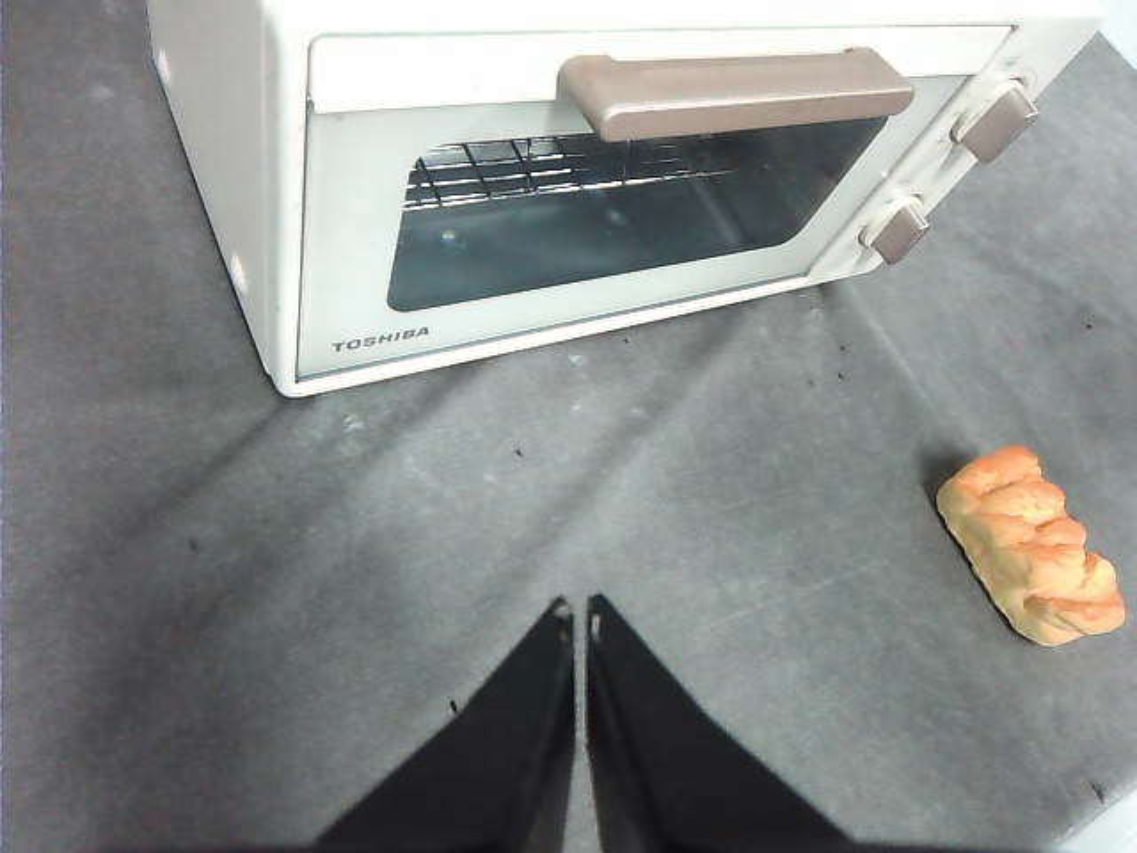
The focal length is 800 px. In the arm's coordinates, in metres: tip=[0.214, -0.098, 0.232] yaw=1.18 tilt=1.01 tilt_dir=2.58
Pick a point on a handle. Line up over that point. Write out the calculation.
Handle: pixel (661, 96)
Spot straight below the gripper: (429, 826)
Gap right in the picture ≈ 0.029 m
Gap up in the picture ≈ 0.170 m
Picture right, in the arm's axes = (cos(yaw), sin(yaw)) = (cos(1.18), sin(1.18)) = (0.381, 0.925)
Picture up, in the arm's axes = (-sin(yaw), cos(yaw)) = (-0.925, 0.381)
Move = gap right * picture right + gap up * picture up = 0.029 * (0.381, 0.925) + 0.170 * (-0.925, 0.381) = (-0.146, 0.092) m
Target = tip + move = (0.214, -0.098) + (-0.146, 0.092) = (0.068, -0.006) m
Length of the move = sqrt((-0.146)^2 + 0.092^2) = 0.173 m
Lined up before moving (within 0.02 m)? 0.173 >= 0.02, so no
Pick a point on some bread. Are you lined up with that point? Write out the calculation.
Bread: pixel (1052, 587)
Spot straight below the gripper: (429, 826)
Gap right in the picture ≈ 0.291 m
Gap up in the picture ≈ 0.116 m
Picture right, in the arm's axes = (cos(yaw), sin(yaw)) = (cos(1.18), sin(1.18)) = (0.381, 0.925)
Picture up, in the arm's axes = (-sin(yaw), cos(yaw)) = (-0.925, 0.381)
Move = gap right * picture right + gap up * picture up = 0.291 * (0.381, 0.925) + 0.116 * (-0.925, 0.381) = (0.004, 0.313) m
Target = tip + move = (0.214, -0.098) + (0.004, 0.313) = (0.218, 0.215) m
Length of the move = sqrt(0.004^2 + 0.313^2) = 0.313 m
Lined up (within 0.02 m)? 0.313 >= 0.02, so no
